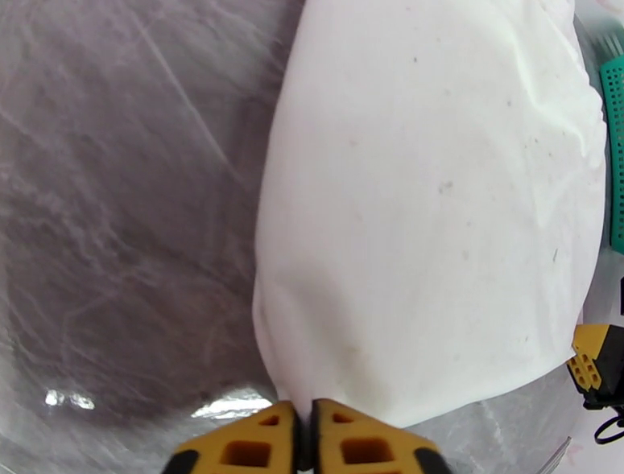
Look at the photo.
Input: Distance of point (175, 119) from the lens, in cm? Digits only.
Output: 8.3
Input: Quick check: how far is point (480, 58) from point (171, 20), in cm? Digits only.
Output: 12.8
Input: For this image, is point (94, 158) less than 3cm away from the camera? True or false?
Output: False
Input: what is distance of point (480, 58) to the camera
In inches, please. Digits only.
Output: 4.8
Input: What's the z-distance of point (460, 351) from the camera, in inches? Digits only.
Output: 5.4
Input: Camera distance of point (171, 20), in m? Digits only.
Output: 0.078
